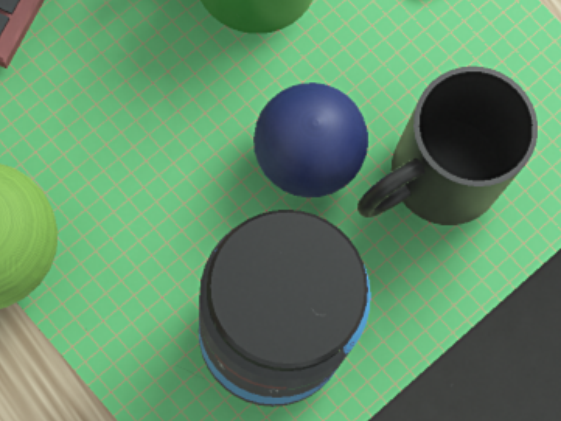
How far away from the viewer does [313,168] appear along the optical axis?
784mm

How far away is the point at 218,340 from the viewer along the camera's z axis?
0.689 metres

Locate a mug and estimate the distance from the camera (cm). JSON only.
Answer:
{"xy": [465, 142], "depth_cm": 84.9}

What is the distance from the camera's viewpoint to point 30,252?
2.480ft

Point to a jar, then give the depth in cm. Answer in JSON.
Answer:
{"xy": [282, 306], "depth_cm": 67.7}

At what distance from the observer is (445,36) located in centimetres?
87.0

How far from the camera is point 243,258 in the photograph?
0.681 m

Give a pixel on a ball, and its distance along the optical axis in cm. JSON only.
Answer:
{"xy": [311, 140], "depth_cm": 78.0}

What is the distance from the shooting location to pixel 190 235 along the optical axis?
2.719ft

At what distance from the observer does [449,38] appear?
0.870 metres

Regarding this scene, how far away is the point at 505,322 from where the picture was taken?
146.0 cm
